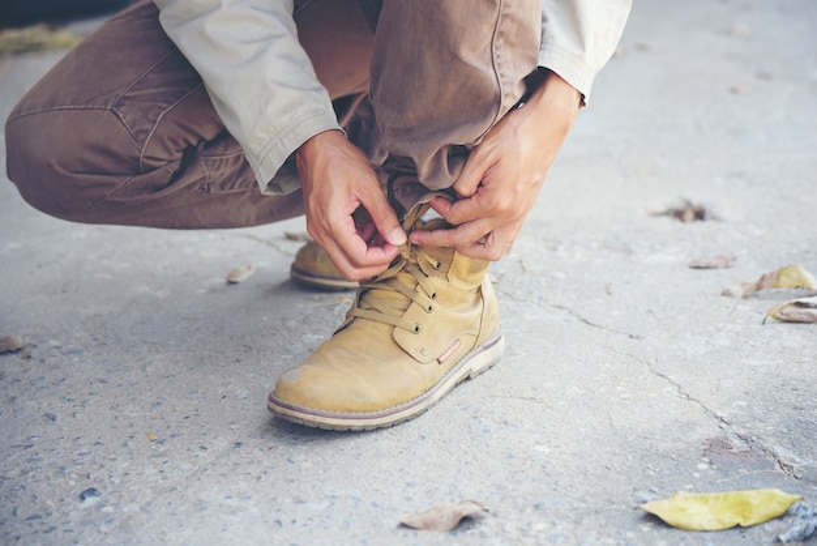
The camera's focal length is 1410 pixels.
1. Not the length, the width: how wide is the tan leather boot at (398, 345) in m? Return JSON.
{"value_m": 0.13}
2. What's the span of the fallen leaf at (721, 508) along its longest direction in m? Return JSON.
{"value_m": 0.13}
